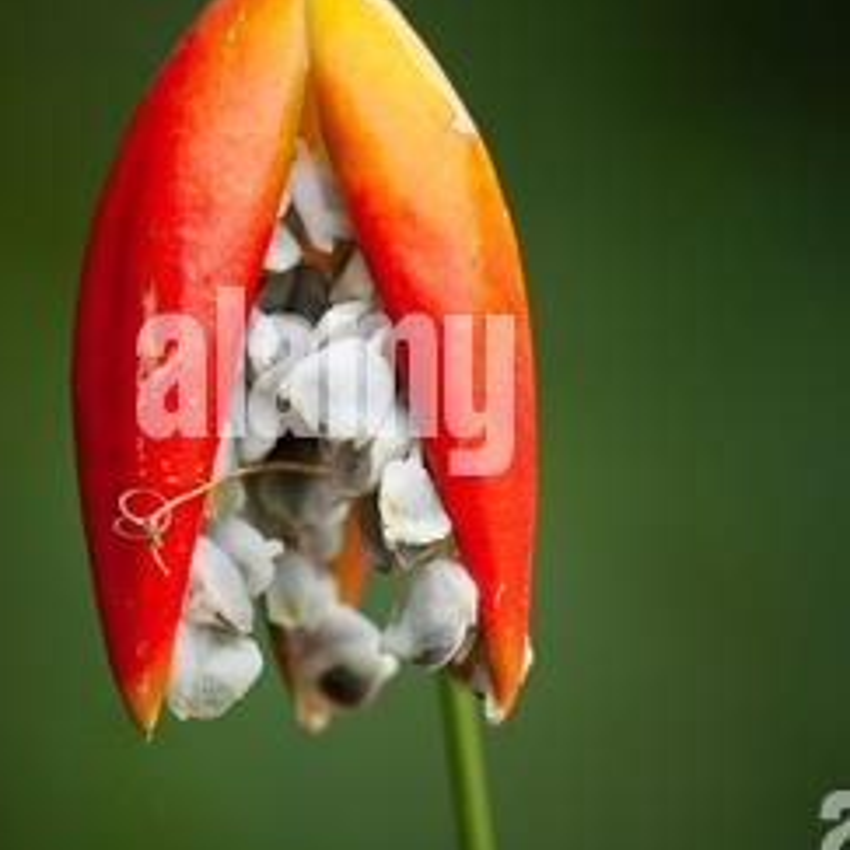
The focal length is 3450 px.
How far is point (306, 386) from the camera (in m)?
0.253
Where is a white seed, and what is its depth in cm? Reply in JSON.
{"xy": [341, 390], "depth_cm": 25.3}
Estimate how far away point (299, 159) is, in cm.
25.9
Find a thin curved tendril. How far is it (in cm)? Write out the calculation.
Position in the image: (204, 487)
Opposite edges: (113, 529), (320, 463)
Size in the image = √((320 - 113)² + (529 - 463)²) = 217 px
Actual size ≈ 1.6 cm
Depth = focal length × actual size / size in the image = 3450 × 1.6 / 217 = 25.4 cm
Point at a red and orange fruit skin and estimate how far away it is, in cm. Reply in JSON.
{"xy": [180, 271], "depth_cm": 25.2}
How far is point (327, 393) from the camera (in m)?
0.253
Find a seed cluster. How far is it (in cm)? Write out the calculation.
Position in the image: (316, 494)
Opposite edges: (316, 159), (316, 725)
Size in the image = 725 - 159 = 566 px
Actual size ≈ 4.3 cm
Depth = focal length × actual size / size in the image = 3450 × 4.3 / 566 = 26.2 cm
